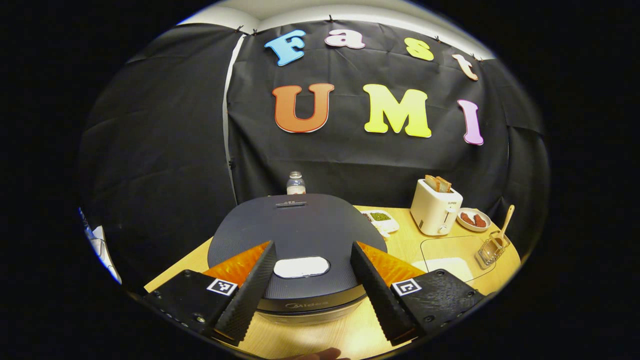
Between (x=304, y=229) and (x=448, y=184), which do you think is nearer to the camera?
(x=304, y=229)

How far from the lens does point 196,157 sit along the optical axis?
0.582m

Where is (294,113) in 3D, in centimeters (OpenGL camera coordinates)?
(-11.6, 36.6, -67.4)

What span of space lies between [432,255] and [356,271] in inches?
14.33

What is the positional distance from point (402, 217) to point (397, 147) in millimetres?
345

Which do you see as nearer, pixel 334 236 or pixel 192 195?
pixel 334 236

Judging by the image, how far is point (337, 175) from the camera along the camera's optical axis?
2.362 feet

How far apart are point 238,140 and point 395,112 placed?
79.6 centimetres

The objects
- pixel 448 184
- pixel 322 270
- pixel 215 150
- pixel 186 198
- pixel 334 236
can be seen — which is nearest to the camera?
pixel 322 270

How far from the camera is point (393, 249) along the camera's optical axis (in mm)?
372

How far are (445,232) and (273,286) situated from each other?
1.685 feet

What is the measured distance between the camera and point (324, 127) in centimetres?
67.1

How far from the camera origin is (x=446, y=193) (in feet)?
1.214

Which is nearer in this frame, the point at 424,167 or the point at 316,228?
the point at 316,228

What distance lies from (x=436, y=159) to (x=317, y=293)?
2.545 ft

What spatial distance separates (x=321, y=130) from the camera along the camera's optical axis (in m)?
0.678

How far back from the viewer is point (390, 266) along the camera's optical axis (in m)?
0.093

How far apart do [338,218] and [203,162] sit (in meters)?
0.731

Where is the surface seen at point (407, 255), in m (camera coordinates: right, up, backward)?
(0.237, -0.222, -0.339)

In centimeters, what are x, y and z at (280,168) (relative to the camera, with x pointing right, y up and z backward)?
(-18.5, 7.7, -75.2)

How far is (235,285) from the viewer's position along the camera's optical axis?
0.207ft

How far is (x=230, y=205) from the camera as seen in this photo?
2.577ft

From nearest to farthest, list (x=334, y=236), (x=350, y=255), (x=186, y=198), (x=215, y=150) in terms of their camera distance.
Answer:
1. (x=350, y=255)
2. (x=334, y=236)
3. (x=186, y=198)
4. (x=215, y=150)
